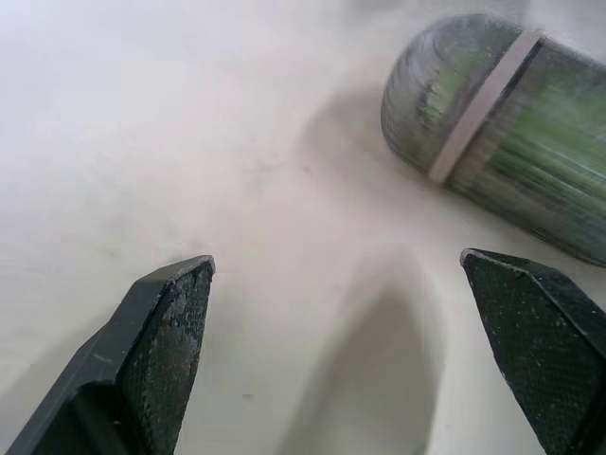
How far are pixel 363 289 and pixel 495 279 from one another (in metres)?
0.044

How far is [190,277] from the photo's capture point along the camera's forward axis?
0.283 ft

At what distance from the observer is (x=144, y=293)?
7.1 centimetres

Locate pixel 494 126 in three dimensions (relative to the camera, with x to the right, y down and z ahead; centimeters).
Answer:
(6.0, -3.2, 11.7)

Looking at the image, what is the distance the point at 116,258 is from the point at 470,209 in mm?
127

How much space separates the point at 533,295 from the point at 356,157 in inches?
3.70

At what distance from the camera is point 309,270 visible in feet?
0.404

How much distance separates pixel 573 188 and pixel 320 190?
0.082 metres

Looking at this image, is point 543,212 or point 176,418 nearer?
point 176,418

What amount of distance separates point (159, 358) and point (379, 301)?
0.073 metres

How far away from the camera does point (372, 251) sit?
12.9 cm

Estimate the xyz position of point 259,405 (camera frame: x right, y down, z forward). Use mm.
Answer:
(-12, 48, 99)

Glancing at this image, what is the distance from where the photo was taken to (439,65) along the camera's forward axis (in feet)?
0.413

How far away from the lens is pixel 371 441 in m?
0.098

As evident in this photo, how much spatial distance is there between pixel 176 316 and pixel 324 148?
0.331 ft

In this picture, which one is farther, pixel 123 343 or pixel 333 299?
pixel 333 299

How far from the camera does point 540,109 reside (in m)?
0.113

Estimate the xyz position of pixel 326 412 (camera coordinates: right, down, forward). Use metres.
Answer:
(0.005, 0.051, 0.101)

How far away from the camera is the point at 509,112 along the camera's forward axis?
0.115 m

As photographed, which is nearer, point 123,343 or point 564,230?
point 123,343

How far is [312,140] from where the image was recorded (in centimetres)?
15.8
